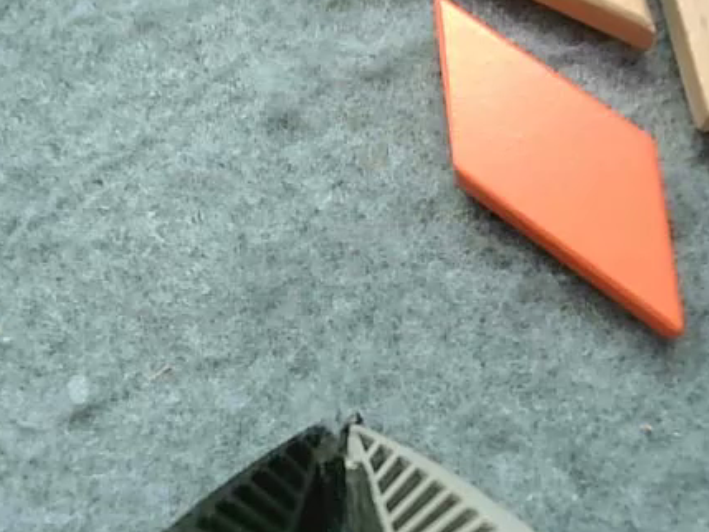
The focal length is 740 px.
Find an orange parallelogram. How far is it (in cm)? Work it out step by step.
Location: (561, 162)
Endpoints: (513, 227), (602, 104)
Apparent size = √((602 − 513)² + (227 − 104)²) = 152 px
Actual size ≈ 2.6 cm
Depth = focal length × actual size / apparent size = 740 × 2.6 / 152 = 12.7 cm
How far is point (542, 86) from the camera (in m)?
0.133
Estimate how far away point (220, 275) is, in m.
0.149
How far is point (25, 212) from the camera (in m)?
0.158
